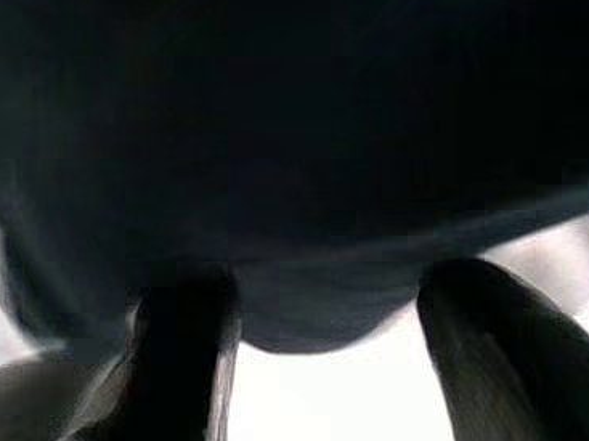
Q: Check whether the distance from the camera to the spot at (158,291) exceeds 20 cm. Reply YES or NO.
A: NO
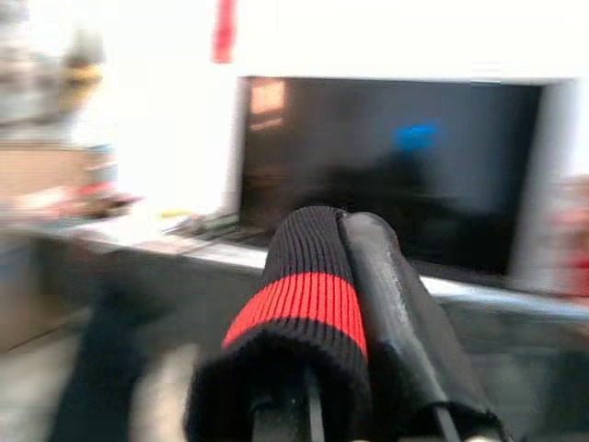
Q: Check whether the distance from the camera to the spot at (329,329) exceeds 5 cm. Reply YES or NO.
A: YES
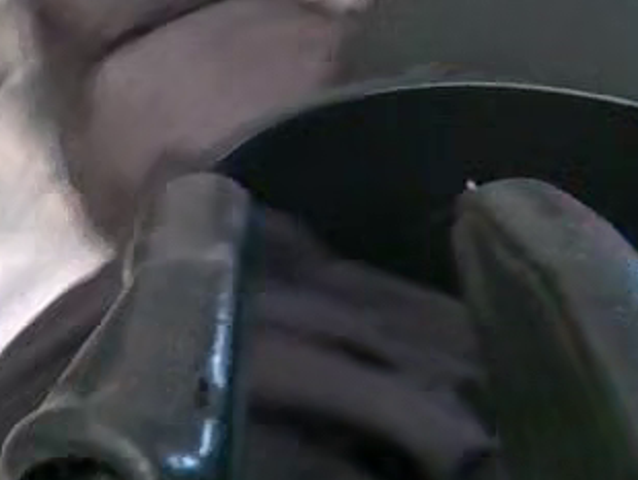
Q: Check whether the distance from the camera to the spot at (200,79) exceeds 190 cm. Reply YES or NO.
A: NO
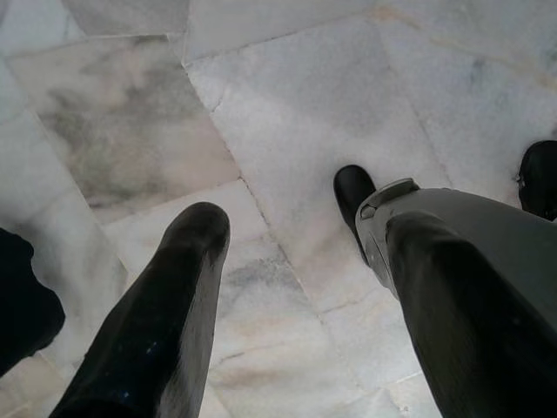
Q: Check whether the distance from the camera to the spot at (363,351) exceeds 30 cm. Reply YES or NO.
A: YES
